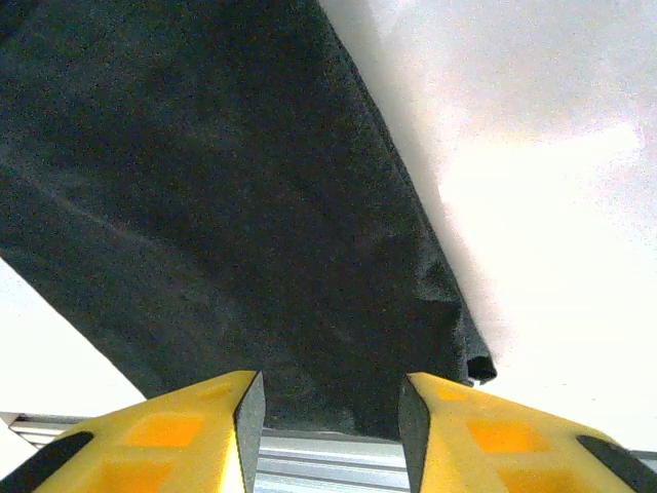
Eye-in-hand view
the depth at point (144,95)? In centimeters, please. 13.5
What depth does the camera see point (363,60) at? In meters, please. 0.111
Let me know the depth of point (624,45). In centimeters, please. 9.0
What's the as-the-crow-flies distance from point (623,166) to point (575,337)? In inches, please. 2.7
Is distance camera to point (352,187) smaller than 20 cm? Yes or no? Yes.
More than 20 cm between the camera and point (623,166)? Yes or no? No.
